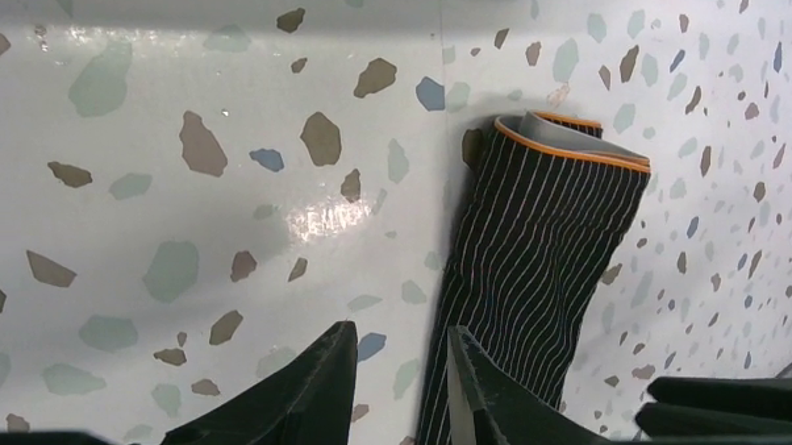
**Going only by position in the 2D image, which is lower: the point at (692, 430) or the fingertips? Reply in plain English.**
In the 2D image, the point at (692, 430) appears lower than the fingertips.

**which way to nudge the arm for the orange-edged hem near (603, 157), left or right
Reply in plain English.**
To line up with the orange-edged hem near (603, 157), the gripper must shift right.

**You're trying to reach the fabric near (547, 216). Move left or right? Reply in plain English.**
Measured against the claw, the fabric near (547, 216) lies right.

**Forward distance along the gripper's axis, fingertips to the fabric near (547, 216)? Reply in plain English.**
Along where the gripper points, the separation between its tips and the fabric near (547, 216) is 8.0 cm.

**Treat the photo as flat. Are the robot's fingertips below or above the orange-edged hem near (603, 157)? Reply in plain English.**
In the photo, the robot's fingertips are below the orange-edged hem near (603, 157).

